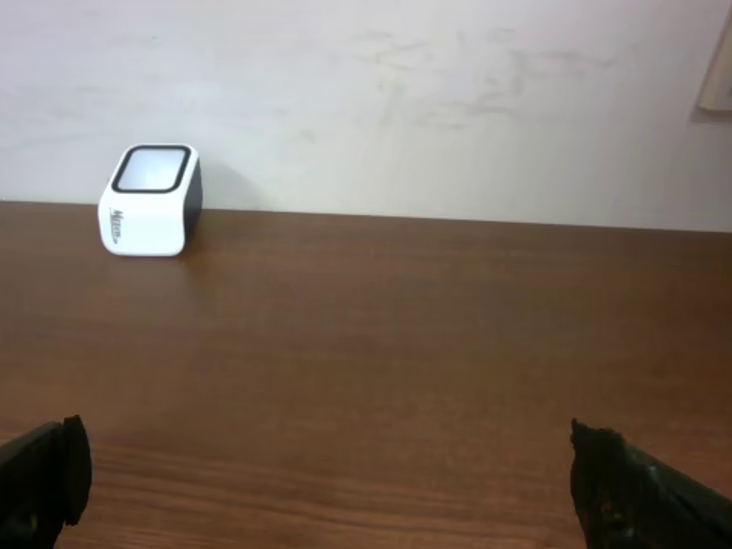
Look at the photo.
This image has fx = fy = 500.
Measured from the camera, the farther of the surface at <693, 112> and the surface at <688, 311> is the surface at <693, 112>.
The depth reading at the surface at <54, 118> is 58 cm.
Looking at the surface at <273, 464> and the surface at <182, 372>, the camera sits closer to the surface at <273, 464>.
